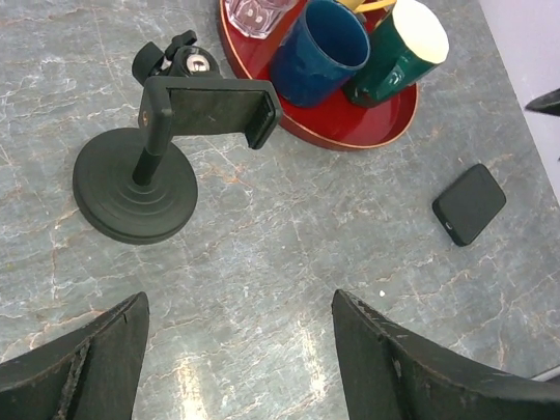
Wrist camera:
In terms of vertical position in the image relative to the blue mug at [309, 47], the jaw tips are further down.
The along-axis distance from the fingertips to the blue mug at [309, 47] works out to 34.0 cm.
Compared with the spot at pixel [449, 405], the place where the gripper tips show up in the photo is higher.
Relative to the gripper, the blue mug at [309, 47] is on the right.
